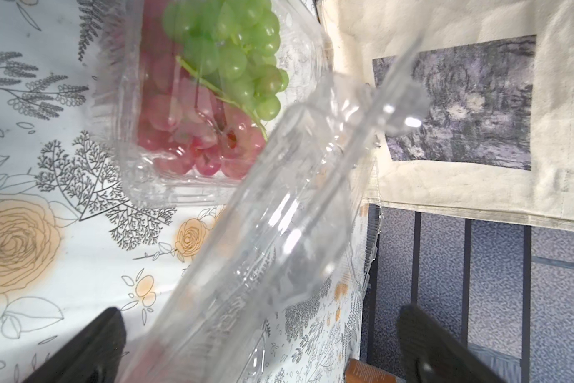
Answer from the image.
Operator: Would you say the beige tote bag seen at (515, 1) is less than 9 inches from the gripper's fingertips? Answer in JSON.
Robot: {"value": false}
